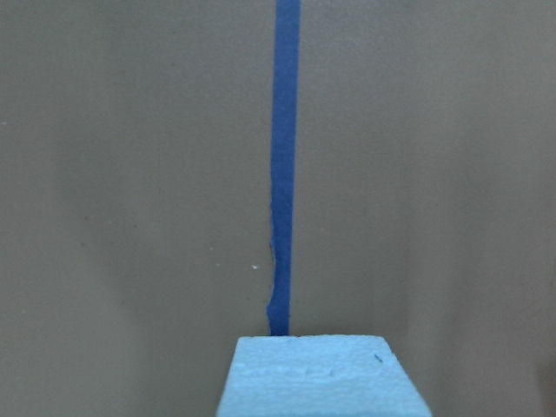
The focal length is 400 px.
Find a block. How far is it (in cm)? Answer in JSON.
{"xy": [331, 375], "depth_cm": 12.6}
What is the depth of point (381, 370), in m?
0.129
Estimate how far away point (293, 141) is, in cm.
16.7
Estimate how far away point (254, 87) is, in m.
0.165
